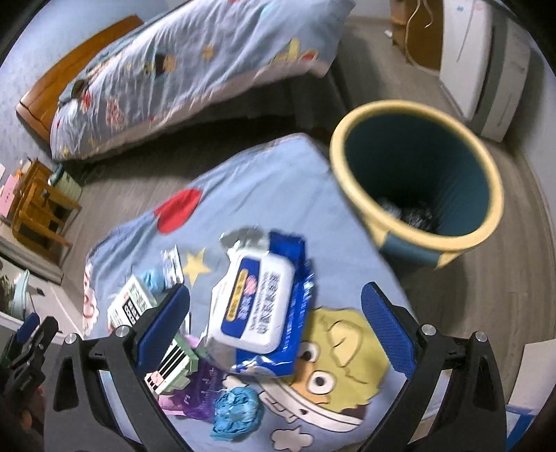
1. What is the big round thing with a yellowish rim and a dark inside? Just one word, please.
Bin
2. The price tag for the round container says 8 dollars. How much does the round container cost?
It costs 8 dollars.
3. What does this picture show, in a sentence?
It shows a black gripper above packets and wrappers on a printed cloth, next to a large round container in a room.
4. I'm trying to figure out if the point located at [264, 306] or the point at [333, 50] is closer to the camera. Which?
point located at [264, 306]
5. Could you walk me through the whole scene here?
A surface covered in a colourful printed cloth holds a cluster of packets and crumpled wrappers, with a large round container beside it. Behind it is a piece of wooden-framed furniture with patterned fabric on top, standing on a wood-look floor. Black gripper fingers reach in from the bottom of the view.
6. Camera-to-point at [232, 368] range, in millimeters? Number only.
162
